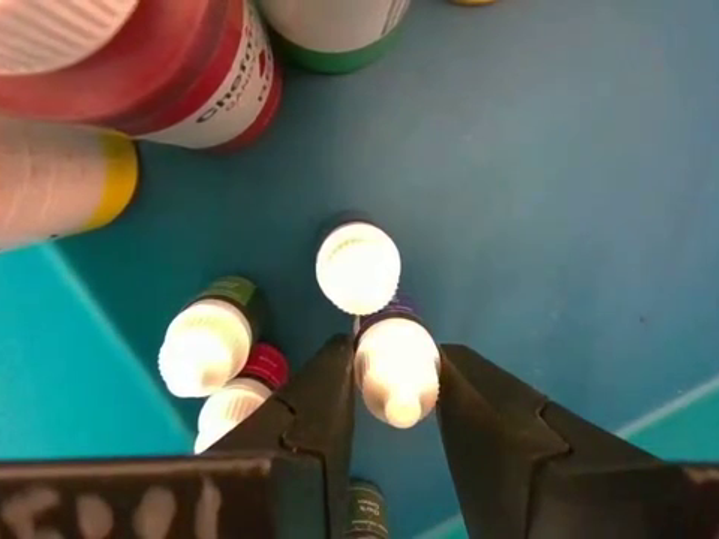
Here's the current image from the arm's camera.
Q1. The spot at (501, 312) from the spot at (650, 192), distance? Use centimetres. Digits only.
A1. 5.3

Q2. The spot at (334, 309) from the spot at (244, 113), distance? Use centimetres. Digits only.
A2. 6.3

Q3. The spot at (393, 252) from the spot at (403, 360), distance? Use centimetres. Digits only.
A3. 2.1

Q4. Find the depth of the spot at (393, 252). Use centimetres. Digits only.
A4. 9.4

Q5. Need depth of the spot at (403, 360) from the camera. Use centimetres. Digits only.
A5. 9.2

